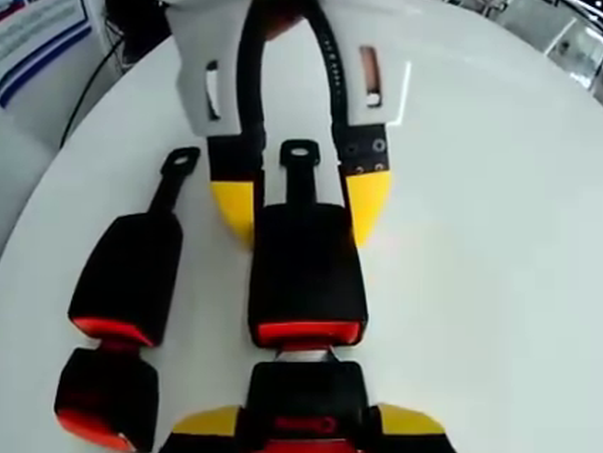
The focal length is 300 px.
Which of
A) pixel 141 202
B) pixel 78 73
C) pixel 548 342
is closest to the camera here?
pixel 548 342

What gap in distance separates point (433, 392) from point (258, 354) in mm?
90

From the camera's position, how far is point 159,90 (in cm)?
31.9

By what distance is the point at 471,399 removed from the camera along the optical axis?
11.7 centimetres

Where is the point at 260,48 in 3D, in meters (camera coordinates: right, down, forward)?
(-0.018, -0.082, 0.119)

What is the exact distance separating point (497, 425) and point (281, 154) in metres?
0.223

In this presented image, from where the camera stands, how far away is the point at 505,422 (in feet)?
0.348

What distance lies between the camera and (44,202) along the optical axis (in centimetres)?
21.2

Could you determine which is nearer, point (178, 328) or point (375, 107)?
point (375, 107)

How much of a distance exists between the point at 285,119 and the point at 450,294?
0.193 meters

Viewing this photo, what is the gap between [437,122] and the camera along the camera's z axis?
0.858 ft

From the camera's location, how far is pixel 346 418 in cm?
9.6

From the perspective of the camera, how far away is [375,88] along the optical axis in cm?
11.5

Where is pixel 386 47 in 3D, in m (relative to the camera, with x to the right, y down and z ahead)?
(0.034, -0.074, 0.103)

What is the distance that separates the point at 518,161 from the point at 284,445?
0.306 metres

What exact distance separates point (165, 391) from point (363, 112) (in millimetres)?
159

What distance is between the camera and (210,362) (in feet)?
0.433

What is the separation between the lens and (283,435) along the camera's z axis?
0.301 ft

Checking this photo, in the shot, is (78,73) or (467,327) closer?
(467,327)

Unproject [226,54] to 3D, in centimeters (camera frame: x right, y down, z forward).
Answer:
(-3.0, -7.1, 10.6)

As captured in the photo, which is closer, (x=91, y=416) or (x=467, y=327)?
(x=91, y=416)

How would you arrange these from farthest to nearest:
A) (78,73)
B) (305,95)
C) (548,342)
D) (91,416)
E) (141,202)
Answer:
(78,73) → (305,95) → (141,202) → (548,342) → (91,416)

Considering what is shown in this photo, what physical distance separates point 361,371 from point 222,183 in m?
0.106
